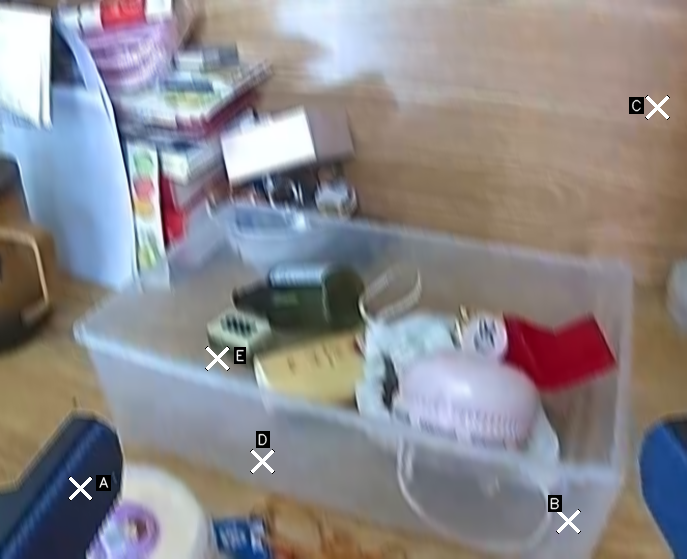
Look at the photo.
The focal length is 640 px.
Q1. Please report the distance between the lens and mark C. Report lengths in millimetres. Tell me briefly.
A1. I'd estimate 393 mm.

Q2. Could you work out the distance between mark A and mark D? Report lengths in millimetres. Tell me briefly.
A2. Close to 211 mm.

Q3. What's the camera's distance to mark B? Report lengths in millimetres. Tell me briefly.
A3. Estimated at 234 mm.

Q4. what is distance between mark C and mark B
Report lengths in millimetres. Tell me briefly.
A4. About 297 mm, straight-line.

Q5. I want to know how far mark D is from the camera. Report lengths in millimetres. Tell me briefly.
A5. It's 293 mm away.

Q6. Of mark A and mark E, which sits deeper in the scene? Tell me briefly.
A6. I think mark E.

